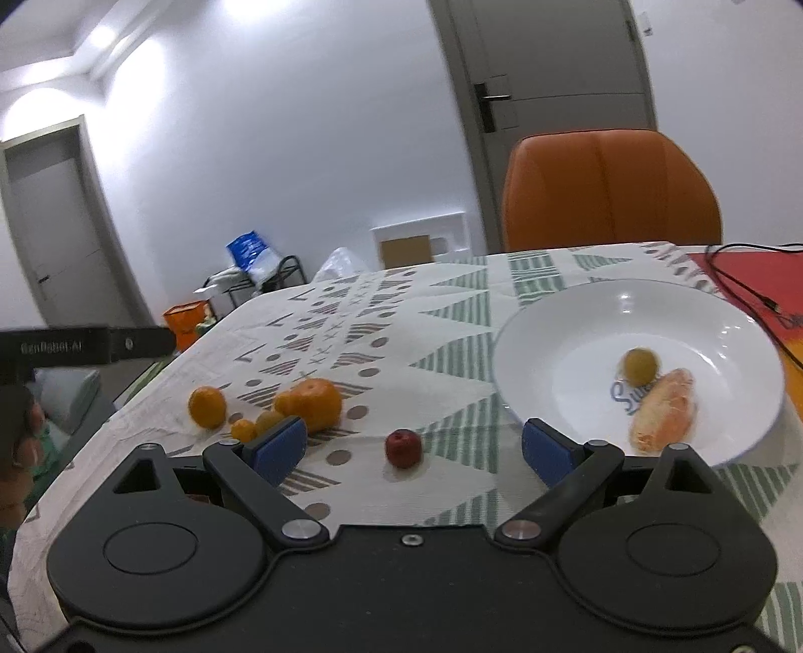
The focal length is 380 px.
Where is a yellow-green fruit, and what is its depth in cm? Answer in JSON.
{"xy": [640, 365], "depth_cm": 21.8}
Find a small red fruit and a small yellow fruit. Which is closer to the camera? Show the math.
Small red fruit: pixel (402, 445), depth: about 22.5 cm
Small yellow fruit: pixel (207, 402), depth: about 30.4 cm
Compare the depths: 22.5 < 30.4
Answer: small red fruit
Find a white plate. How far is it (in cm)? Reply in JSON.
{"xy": [558, 352], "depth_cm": 27.4}
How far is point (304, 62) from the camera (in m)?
1.44
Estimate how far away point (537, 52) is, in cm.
121.2
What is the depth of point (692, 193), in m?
0.56
